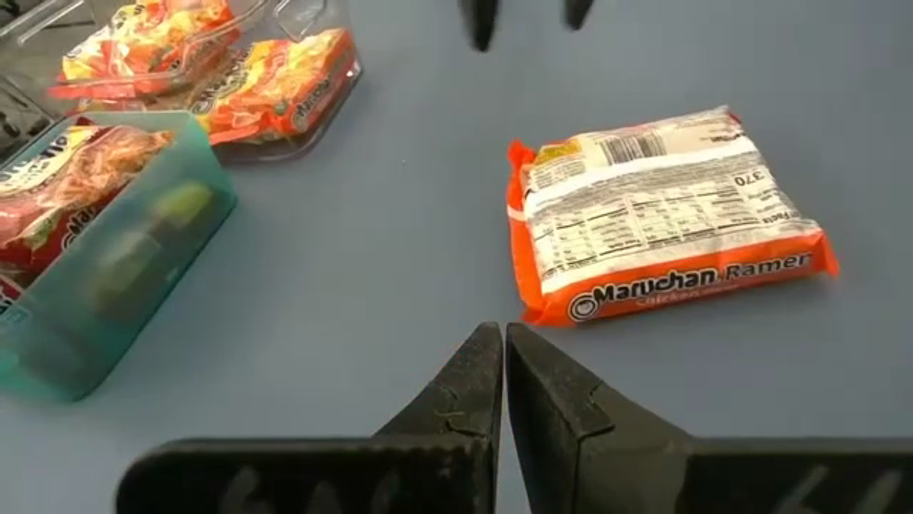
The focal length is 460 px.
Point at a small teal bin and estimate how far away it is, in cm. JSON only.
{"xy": [72, 326], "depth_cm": 23.9}
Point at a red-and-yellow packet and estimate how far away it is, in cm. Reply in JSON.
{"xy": [654, 219], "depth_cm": 20.9}
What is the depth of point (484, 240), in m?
0.269
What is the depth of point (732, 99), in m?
0.302
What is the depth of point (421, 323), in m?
0.242
